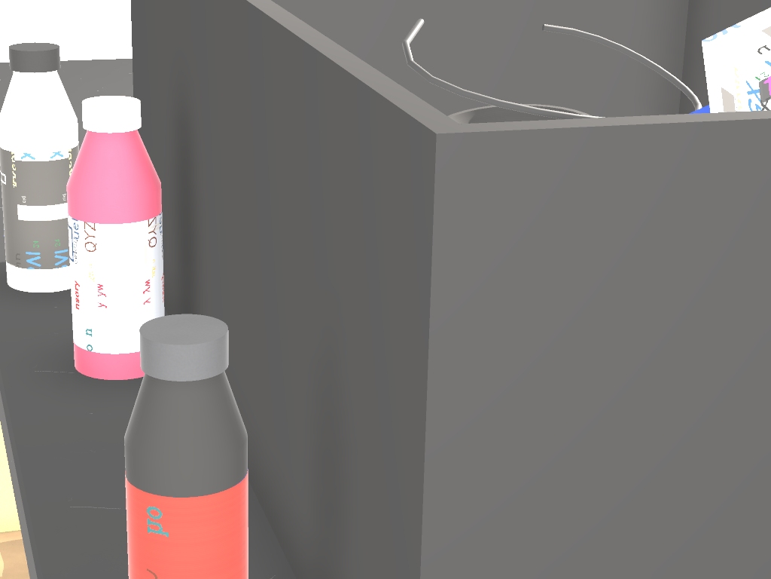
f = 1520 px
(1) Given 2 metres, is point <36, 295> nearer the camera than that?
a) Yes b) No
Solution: a
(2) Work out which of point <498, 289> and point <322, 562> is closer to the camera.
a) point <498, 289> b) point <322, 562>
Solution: a
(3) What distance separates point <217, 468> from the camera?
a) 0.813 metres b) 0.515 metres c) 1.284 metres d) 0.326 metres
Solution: b
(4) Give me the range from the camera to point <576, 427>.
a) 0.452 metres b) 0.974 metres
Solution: a
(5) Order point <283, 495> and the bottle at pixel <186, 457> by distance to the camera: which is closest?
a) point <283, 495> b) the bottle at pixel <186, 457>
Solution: b
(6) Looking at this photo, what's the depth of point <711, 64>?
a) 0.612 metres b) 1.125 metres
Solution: a
